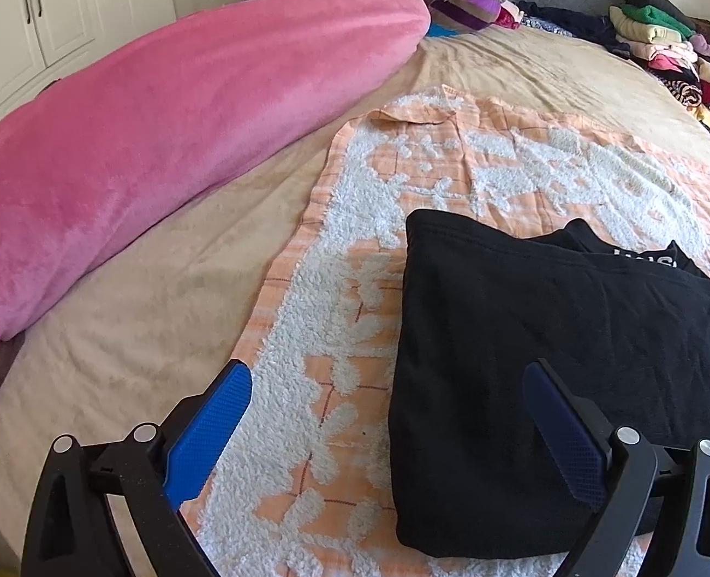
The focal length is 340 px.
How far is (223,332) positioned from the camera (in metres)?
0.237

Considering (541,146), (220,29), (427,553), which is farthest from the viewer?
(541,146)

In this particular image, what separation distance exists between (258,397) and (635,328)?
0.869 ft

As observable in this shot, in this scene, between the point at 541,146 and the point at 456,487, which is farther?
the point at 541,146

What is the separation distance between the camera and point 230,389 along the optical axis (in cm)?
10.0

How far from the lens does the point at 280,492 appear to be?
0.169 metres

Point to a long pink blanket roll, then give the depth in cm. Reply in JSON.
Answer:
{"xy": [167, 116], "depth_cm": 27.2}

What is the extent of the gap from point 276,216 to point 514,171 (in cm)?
26.0

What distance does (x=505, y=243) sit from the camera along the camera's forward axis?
215mm

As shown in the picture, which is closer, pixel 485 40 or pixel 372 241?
pixel 372 241

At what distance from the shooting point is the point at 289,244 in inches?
11.09

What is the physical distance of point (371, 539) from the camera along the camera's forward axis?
148mm

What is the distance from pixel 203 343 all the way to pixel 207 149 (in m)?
0.207

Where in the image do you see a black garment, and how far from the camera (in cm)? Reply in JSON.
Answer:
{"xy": [577, 361], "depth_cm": 16.7}

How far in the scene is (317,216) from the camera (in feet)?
0.992

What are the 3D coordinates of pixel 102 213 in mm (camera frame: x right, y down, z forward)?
(-252, -69, 257)

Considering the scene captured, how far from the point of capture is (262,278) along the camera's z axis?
0.261 meters

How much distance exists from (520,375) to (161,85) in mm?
405

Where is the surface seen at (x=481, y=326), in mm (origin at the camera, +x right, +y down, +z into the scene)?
(73, 22, 185)
